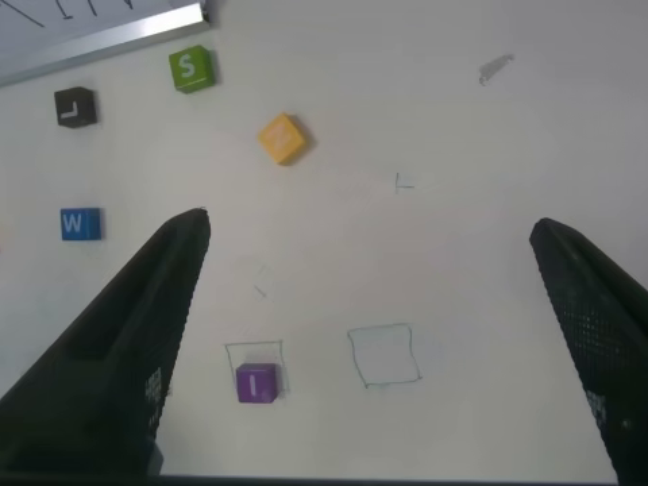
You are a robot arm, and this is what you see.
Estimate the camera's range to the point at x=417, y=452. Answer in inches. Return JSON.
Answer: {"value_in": 13.7}
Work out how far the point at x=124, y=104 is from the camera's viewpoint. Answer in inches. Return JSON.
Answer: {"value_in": 15.5}
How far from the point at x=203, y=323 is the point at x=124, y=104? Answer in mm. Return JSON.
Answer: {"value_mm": 206}
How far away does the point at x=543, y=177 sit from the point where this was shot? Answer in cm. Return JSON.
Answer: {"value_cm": 31.3}
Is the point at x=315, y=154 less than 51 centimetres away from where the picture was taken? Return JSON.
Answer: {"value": true}
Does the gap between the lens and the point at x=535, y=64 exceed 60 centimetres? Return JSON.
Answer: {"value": false}
